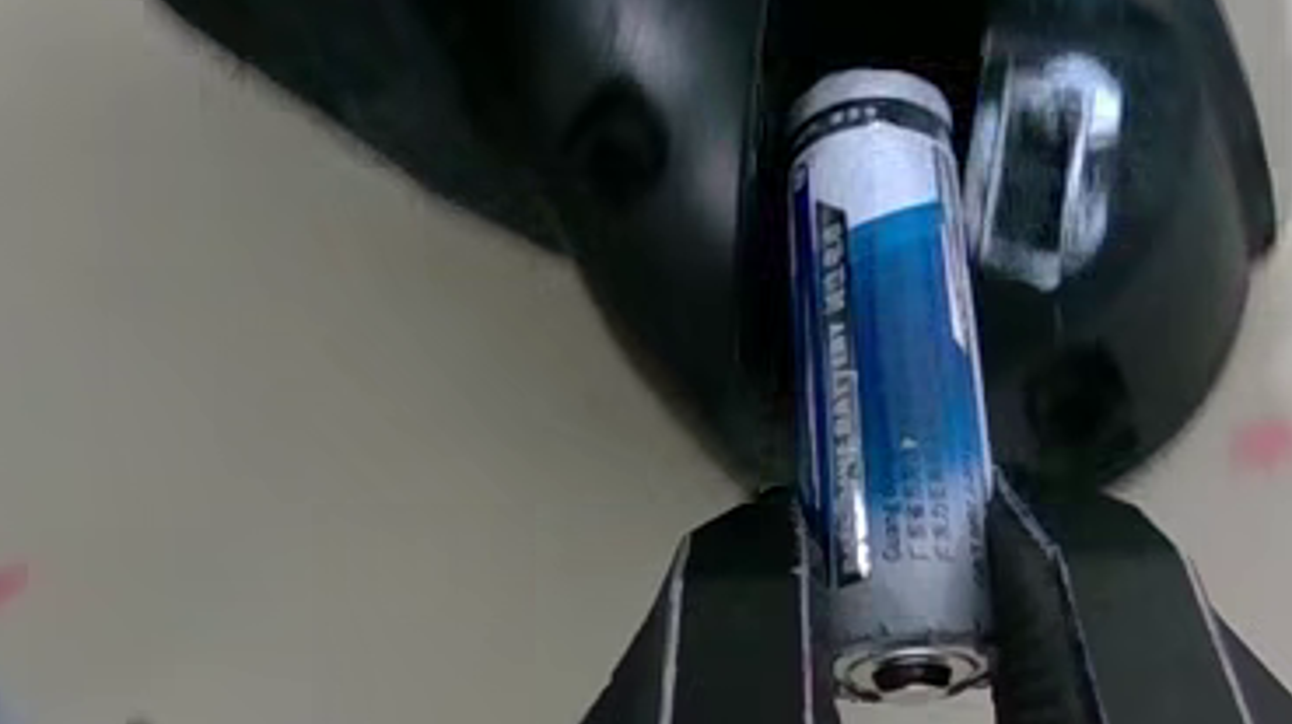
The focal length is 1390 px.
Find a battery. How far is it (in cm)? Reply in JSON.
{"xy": [894, 463], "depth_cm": 9.4}
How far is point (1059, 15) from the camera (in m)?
0.108
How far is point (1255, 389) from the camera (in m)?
0.128
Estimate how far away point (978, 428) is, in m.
0.097
